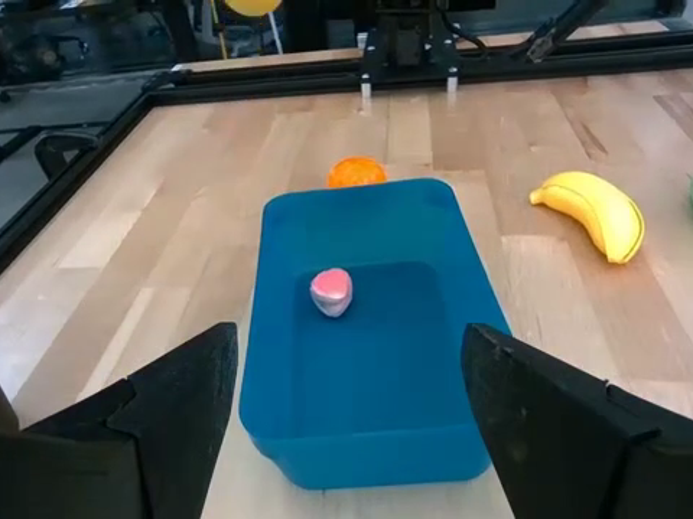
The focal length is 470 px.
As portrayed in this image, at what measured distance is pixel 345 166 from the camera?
0.405m

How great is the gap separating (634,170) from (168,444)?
18.58 inches

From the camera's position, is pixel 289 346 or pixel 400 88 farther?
pixel 400 88

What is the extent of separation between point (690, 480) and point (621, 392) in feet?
0.076

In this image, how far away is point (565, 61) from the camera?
0.591 meters

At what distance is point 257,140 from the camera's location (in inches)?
21.52

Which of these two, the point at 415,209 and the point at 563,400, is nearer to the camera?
the point at 563,400

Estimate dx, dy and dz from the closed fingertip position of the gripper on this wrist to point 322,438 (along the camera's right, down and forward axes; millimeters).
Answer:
(-11, 53, 79)

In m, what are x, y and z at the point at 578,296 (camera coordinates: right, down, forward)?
(0.154, 0.025, 0.324)

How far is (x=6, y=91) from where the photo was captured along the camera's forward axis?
3.390 meters

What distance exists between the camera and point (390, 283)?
1.133 ft

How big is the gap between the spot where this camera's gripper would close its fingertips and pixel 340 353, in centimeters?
19.5

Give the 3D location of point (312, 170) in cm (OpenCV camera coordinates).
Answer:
(-3.6, -9.2, 48.3)

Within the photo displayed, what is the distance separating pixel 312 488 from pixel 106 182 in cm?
42.2

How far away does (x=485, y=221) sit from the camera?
0.395m

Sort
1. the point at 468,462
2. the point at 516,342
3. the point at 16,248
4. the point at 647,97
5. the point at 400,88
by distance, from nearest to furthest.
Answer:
the point at 516,342
the point at 468,462
the point at 16,248
the point at 647,97
the point at 400,88

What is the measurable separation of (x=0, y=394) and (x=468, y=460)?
26.4 cm

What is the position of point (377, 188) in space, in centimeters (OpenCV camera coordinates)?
(2.1, -5.0, 33.1)

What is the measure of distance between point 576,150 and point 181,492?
48.6cm

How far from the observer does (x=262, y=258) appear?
0.904 feet

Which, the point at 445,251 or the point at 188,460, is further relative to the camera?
the point at 445,251

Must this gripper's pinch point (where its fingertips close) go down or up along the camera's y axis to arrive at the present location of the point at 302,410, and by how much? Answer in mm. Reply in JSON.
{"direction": "down", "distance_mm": 68}

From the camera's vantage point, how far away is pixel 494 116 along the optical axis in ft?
1.760

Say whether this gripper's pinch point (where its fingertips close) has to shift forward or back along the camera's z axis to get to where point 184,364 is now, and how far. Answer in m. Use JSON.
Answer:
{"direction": "back", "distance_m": 0.033}

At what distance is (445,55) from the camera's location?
2.003 feet

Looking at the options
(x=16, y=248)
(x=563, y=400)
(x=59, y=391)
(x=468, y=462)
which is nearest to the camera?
(x=563, y=400)

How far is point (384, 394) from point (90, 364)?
0.203 m
